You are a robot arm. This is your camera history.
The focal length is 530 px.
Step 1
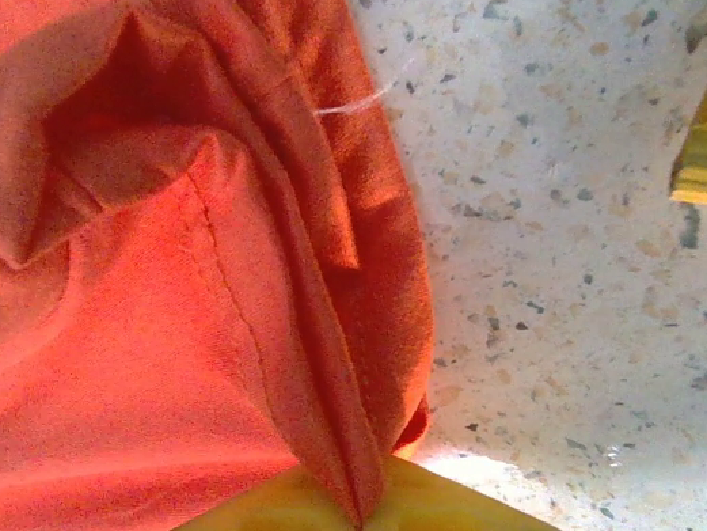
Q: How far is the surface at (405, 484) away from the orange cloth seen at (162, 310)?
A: approx. 2.3 inches
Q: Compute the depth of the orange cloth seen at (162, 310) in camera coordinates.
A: approx. 4.2 inches
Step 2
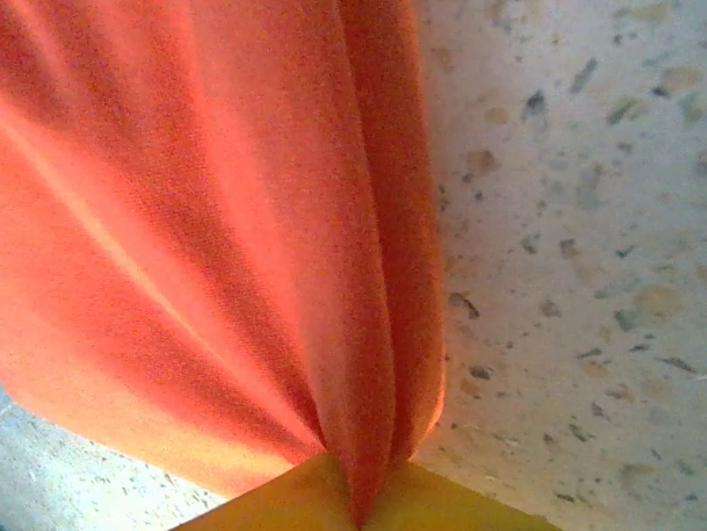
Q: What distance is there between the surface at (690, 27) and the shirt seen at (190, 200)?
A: approx. 2.7 inches
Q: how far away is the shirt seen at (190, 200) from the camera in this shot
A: approx. 3.4 inches
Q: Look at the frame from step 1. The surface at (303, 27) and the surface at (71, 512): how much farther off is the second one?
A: approx. 2.0 inches
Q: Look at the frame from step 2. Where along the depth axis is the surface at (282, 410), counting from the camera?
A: approx. 3.8 inches
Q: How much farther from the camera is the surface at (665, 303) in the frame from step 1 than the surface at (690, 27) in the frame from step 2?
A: 1.2 inches
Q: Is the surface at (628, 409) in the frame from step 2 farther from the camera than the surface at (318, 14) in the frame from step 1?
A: no
